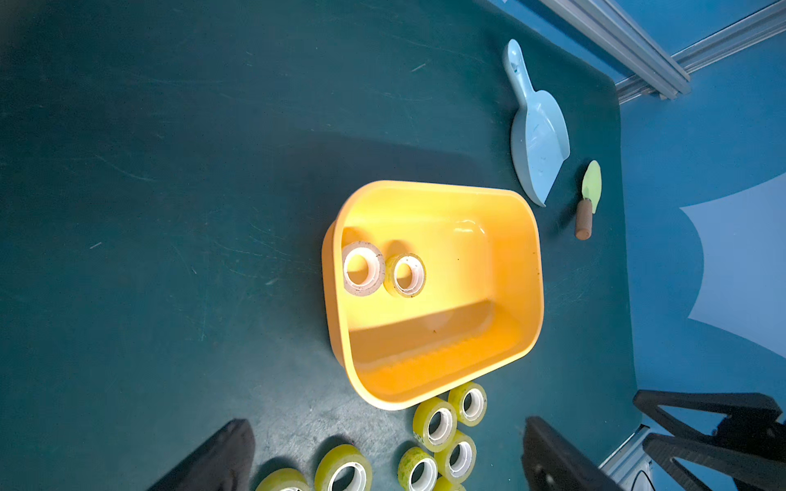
**Determine the axial distance between the fingertips and the box at (425, 344).
A) 339 millimeters B) 167 millimeters C) 83 millimeters D) 41 millimeters**
B

**Test item: indicate whether the box at (425, 344) is located left or right of the gripper.
A) left B) right**
B

